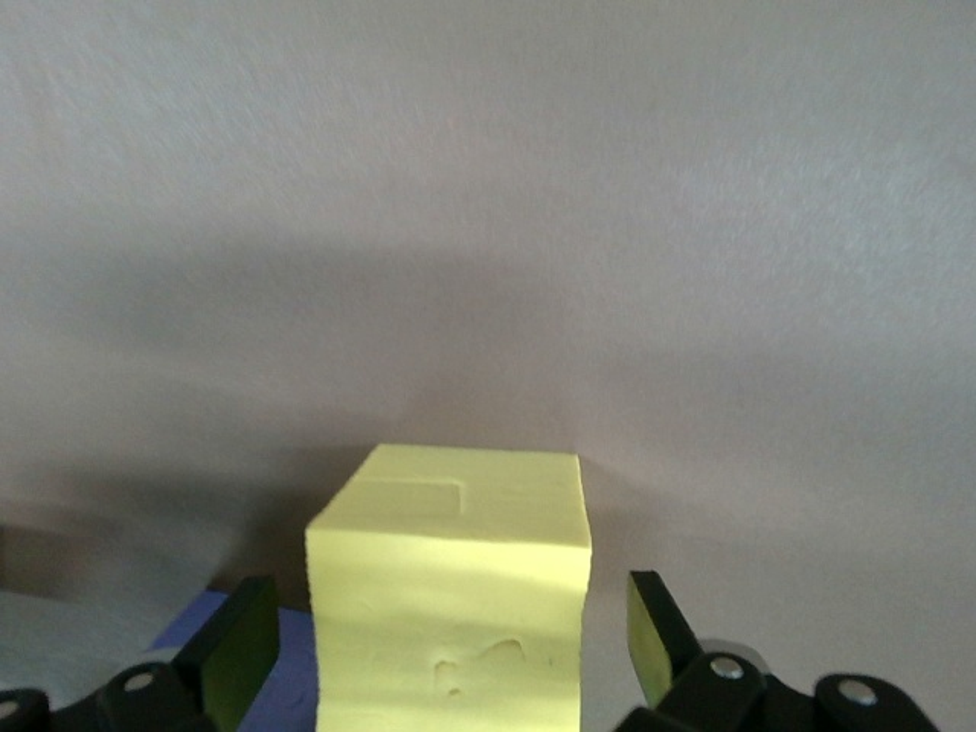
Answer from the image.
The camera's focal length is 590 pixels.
claw tip to the yellow block near (450,610) distance:
41mm
